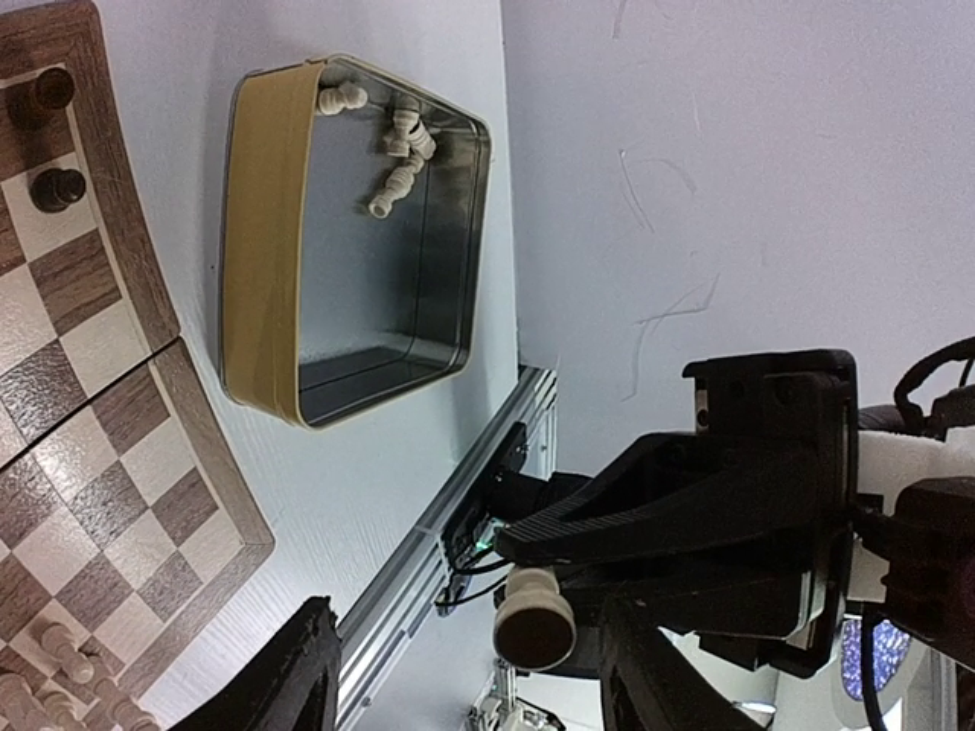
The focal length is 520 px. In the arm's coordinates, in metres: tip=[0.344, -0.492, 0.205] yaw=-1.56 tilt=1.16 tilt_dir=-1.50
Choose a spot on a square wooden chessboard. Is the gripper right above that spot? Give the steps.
Square wooden chessboard: pixel (133, 529)
Spot straight below the gripper: (471, 625)
Error right in the image ≈ 0.011 m, after correcting for the viewing angle (in raw pixels, the point is left of the landing spot)
Error up in the image ≈ -0.055 m, after correcting for the viewing angle (in raw pixels, the point is above the landing spot)
Image right, in the arm's axes = (cos(yaw), sin(yaw)) = (cos(-1.56), sin(-1.56)) = (0.011, -1.000)
Image up, in the arm's axes = (-sin(yaw), cos(yaw)) = (1.000, 0.011)
Move = error right · image right + error up · image up = 0.011 · (0.011, -1.000) + (-0.055) · (1.000, 0.011) = (-0.055, -0.012) m
Goal = tip + move = (0.344, -0.492) + (-0.055, -0.012) = (0.289, -0.504) m
Distance to move = √((-0.055)² + (-0.012)²) = 0.056 m
Lined up (within 0.02 m)? 0.056 ≥ 0.02, so no
